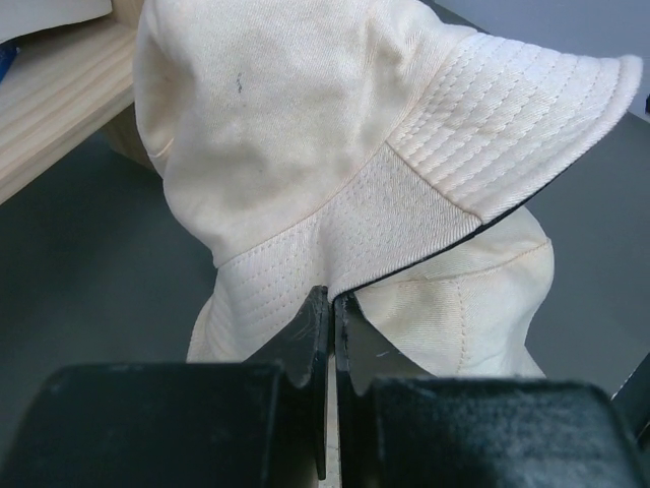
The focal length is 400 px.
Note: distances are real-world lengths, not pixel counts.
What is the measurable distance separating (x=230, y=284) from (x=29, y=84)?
0.836 feet

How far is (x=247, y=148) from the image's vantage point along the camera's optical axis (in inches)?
6.11

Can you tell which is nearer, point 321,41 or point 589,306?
point 321,41

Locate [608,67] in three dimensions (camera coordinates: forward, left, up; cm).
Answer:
(12.9, -9.2, 5.8)

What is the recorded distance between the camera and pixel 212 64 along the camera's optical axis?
13.9cm

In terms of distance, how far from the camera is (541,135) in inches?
4.85

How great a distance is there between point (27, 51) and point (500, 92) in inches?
14.16

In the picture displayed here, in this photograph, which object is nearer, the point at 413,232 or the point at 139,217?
the point at 413,232

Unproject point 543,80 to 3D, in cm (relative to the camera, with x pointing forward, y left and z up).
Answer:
(13.1, -7.1, 5.5)

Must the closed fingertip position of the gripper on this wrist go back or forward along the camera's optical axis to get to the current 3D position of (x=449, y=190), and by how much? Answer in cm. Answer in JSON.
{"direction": "back", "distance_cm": 2.1}

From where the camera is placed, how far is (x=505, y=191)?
4.66 inches

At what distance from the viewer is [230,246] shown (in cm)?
17.2

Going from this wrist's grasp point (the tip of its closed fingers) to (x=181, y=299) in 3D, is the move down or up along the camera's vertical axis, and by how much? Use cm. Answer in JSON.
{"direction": "down", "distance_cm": 4.1}

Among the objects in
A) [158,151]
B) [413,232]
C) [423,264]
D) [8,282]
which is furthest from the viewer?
[8,282]

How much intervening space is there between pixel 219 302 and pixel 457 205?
4.63 inches

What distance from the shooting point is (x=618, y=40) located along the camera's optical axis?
0.624 meters

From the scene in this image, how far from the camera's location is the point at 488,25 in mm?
779

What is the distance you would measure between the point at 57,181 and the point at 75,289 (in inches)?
6.80

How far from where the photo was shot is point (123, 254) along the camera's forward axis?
0.462 metres

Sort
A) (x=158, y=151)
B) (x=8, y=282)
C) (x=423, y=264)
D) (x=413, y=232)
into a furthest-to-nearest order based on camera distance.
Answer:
(x=8, y=282), (x=158, y=151), (x=423, y=264), (x=413, y=232)

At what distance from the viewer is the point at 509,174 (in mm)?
121

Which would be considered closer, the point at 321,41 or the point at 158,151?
the point at 321,41

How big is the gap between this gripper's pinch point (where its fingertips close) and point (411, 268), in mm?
32

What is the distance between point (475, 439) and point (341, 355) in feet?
0.185

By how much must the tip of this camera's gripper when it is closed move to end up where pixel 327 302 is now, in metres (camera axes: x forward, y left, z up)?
(-0.024, 0.002, 0.001)

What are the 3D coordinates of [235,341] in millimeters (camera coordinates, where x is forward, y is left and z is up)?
(180, 43, -44)

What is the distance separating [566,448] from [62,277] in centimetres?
52.4
